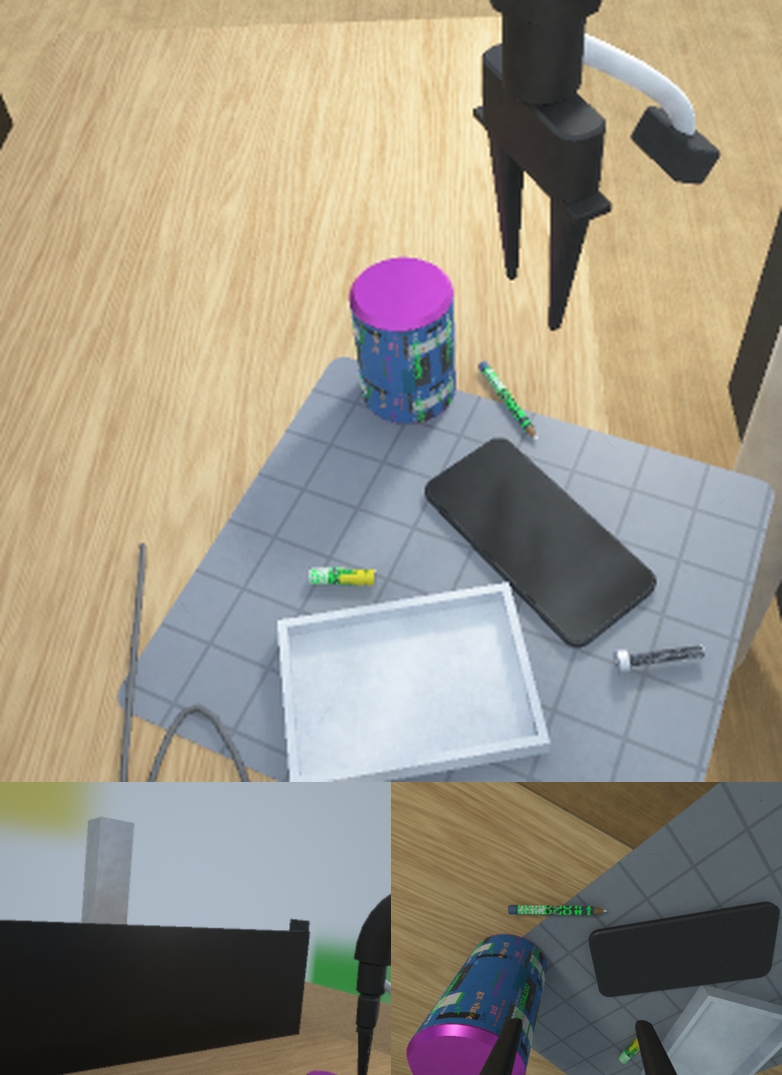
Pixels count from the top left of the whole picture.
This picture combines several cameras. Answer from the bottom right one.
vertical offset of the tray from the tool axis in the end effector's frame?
Seen from the wrist camera, the tray sits off the gripper axis vertically, at 155 millimeters down.

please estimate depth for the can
Relative to the camera, the can sits at a depth of 154 millimeters.

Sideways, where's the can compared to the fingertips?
In the left-right direction, the can is displaced from the claw by 58 millimeters to the left.

